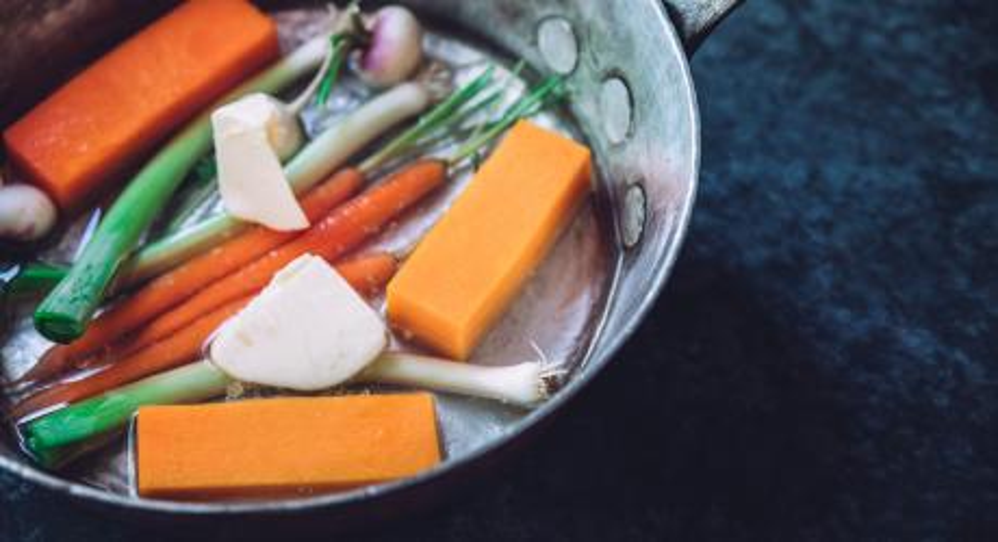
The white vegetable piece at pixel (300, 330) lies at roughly 53.2 centimeters from the camera.
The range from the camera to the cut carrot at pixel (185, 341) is 55.0 centimeters.
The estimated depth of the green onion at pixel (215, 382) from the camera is 54.1 centimeters.
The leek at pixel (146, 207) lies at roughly 57.6 centimeters from the camera.
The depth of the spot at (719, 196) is 62.7 centimeters.
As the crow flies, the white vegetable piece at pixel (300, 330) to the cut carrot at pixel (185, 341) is 4.3 centimeters.
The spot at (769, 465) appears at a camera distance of 56.3 centimeters.
